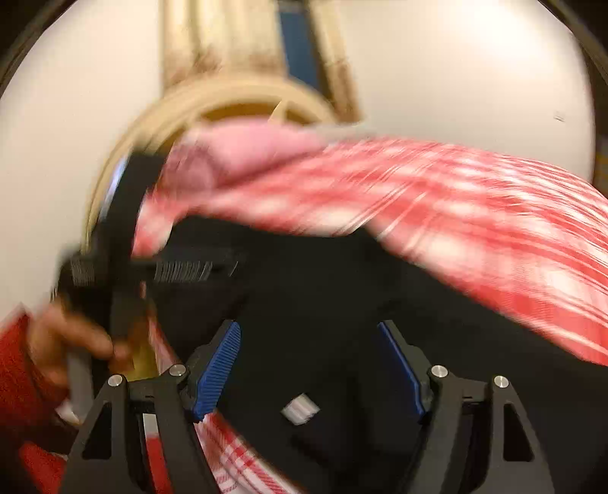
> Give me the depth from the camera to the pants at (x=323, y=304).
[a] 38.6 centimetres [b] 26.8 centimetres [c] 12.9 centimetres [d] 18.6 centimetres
d
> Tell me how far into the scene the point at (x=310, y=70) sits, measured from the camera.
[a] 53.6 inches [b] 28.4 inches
a
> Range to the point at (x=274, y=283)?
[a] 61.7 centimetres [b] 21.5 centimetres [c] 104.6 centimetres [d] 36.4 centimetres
b
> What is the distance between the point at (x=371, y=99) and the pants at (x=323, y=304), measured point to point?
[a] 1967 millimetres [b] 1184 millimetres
a
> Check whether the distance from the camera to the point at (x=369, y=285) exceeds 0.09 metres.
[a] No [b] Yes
b
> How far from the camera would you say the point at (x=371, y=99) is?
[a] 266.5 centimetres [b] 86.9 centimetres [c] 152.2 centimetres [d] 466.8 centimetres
c
